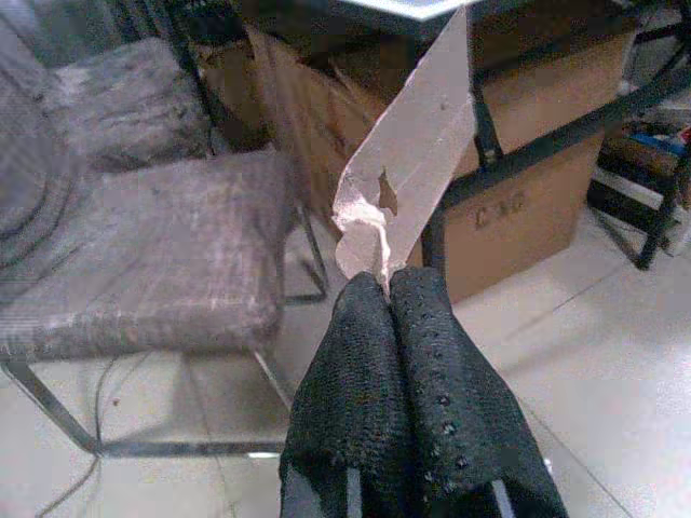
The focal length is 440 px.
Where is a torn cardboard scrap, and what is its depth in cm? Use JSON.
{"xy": [394, 180], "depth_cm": 12.3}
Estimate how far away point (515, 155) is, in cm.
52.9
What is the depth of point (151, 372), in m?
0.952
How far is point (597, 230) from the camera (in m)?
1.023
